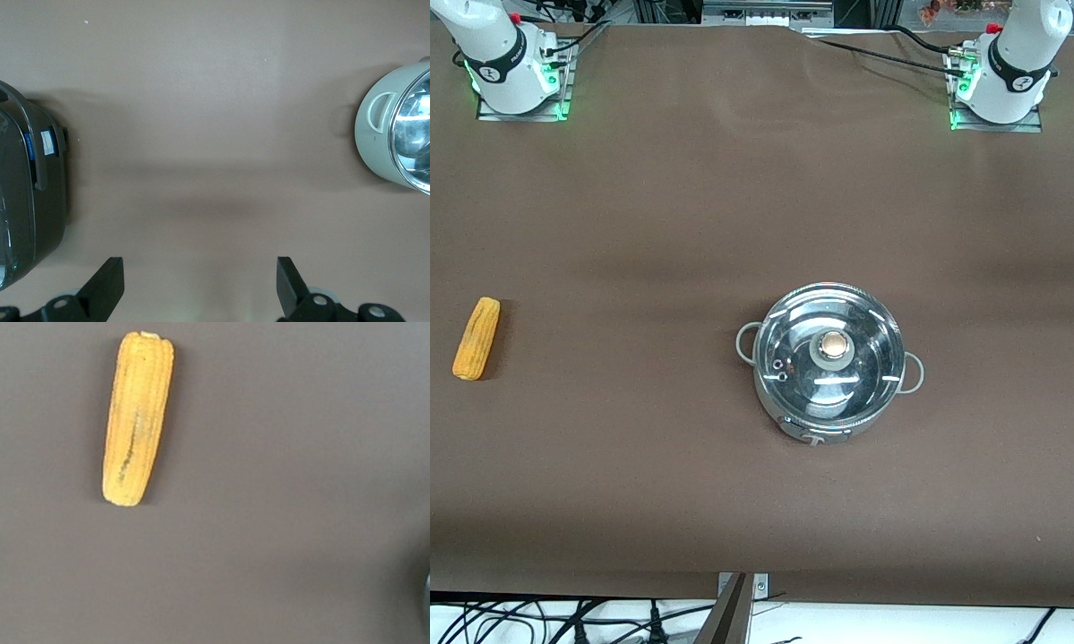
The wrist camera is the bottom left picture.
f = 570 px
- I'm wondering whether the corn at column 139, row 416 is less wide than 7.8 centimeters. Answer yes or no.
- Yes.
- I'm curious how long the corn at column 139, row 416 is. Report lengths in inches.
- ~6.1 inches.
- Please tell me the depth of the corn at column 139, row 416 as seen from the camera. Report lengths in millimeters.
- ~492 millimeters.
